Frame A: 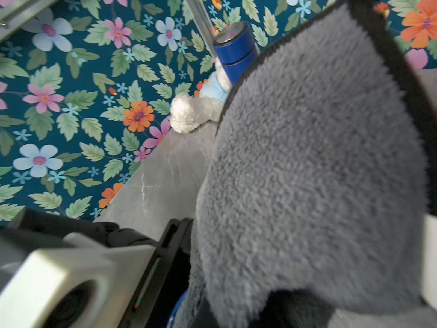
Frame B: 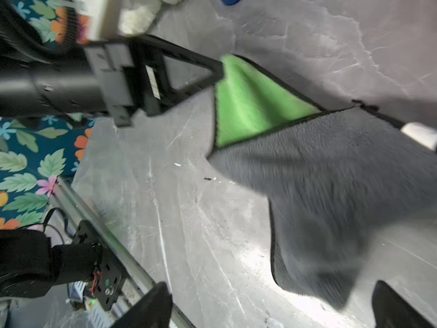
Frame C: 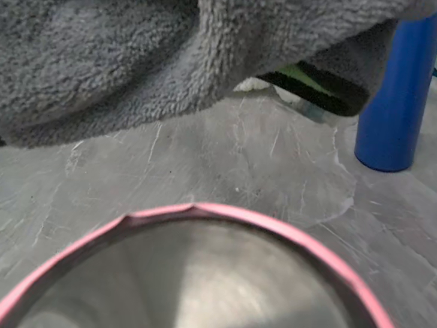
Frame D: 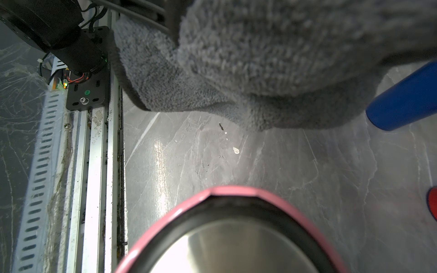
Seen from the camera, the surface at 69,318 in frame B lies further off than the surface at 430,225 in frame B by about 35.7 cm.
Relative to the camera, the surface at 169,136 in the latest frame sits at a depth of 28.1 cm.
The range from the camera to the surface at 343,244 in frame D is 22.5 cm.
